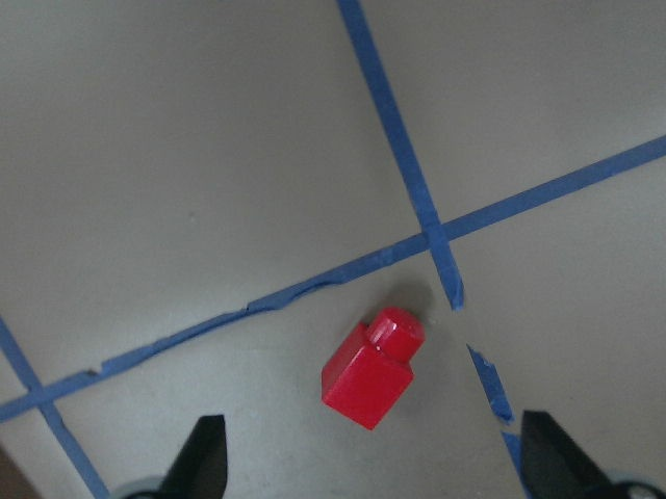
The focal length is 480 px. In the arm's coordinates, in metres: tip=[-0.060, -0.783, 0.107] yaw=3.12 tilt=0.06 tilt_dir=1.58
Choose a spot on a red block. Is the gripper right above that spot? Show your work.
Red block: pixel (366, 374)
Where the gripper would land: (359, 338)
Error right in the picture ≈ 0.003 m
Error up in the picture ≈ -0.016 m
Picture right, in the arm's axes = (cos(yaw), sin(yaw)) = (cos(3.12), sin(3.12)) = (-1.000, 0.022)
Picture up, in the arm's axes = (-sin(yaw), cos(yaw)) = (-0.022, -1.000)
Move = error right * picture right + error up * picture up = 0.003 * (-1.000, 0.022) + (-0.016) * (-0.022, -1.000) = (-0.003, 0.016) m
Target = tip + move = (-0.060, -0.783) + (-0.003, 0.016) = (-0.063, -0.767) m
Length of the move = sqrt((-0.003)^2 + 0.016^2) = 0.016 m
Lined up (within 0.02 m)? 0.016 < 0.02, so yes
